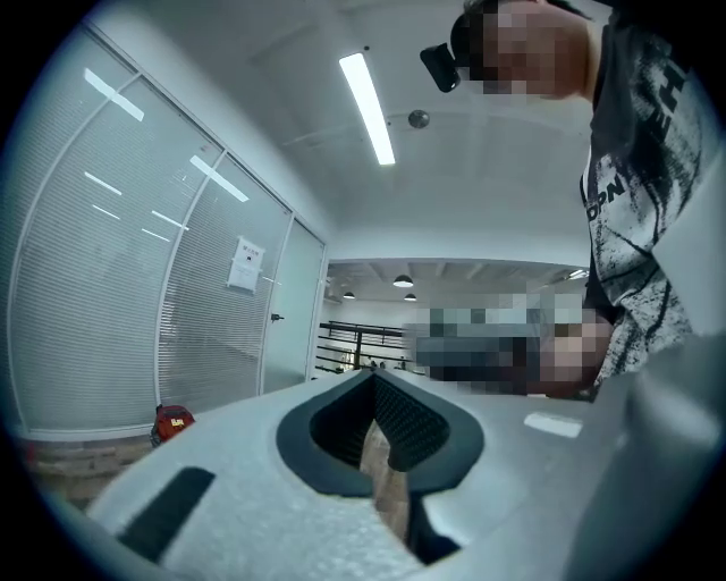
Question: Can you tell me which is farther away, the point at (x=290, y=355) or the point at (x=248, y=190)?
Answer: The more distant is the point at (x=290, y=355).

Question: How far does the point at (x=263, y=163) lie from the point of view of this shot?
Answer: Its depth is about 148cm.

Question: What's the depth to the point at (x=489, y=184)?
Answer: Roughly 242cm.

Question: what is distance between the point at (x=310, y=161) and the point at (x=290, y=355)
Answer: Just about 300cm.

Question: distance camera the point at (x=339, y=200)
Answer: The point at (x=339, y=200) sits about 322cm away.

